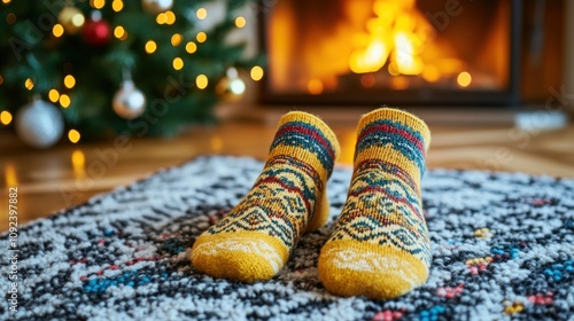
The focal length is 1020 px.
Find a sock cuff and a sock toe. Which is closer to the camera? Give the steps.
Sock cuff: pixel (397, 118), depth: about 104.8 cm
Sock toe: pixel (369, 269), depth: about 89.8 cm
Comparison: 89.8 < 104.8
Closer to the camera: sock toe
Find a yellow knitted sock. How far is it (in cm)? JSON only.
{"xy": [381, 213], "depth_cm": 95.9}
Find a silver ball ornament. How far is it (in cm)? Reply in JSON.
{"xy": [39, 124], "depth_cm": 166.3}
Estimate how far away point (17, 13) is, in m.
1.648
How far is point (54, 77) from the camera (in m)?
1.681
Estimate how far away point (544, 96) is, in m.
1.967
